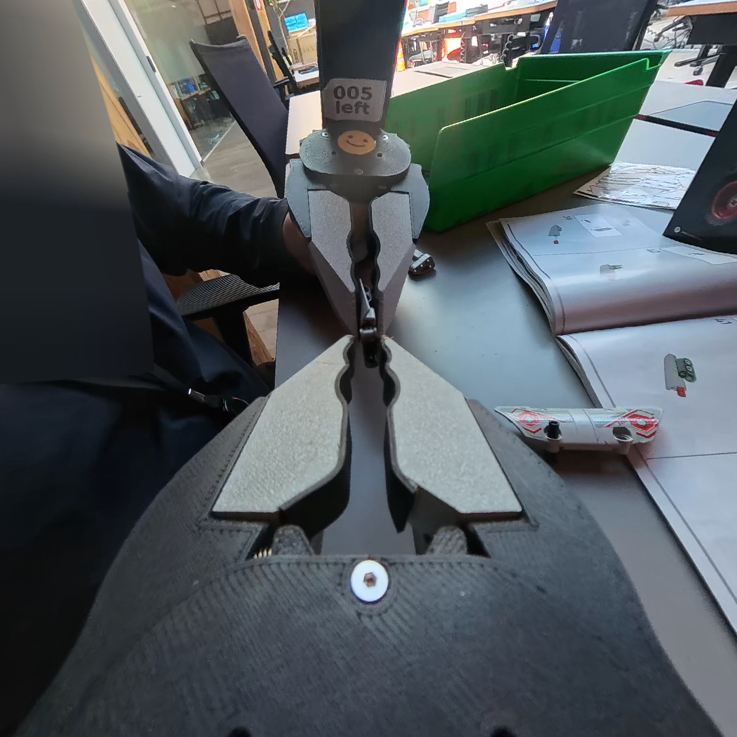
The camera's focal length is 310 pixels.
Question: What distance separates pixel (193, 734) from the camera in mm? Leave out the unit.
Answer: 36

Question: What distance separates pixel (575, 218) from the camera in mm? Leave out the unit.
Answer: 325

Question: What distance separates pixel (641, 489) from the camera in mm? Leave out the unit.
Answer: 154

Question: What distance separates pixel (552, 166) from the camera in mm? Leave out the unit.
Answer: 358

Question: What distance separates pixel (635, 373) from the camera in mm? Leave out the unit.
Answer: 189

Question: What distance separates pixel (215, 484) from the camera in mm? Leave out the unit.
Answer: 69

